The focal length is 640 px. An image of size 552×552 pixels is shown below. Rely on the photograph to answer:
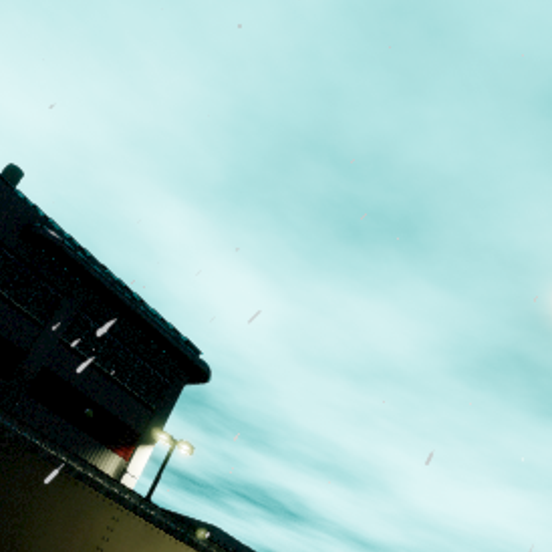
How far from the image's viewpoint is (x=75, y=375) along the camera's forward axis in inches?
1237

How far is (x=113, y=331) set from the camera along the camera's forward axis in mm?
33061

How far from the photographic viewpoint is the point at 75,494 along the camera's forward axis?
307 inches

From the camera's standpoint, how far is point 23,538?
288 inches

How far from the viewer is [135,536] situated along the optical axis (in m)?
8.42

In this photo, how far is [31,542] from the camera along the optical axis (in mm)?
7373

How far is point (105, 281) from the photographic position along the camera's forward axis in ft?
102

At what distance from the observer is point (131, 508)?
8361 mm

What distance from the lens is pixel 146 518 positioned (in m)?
8.52
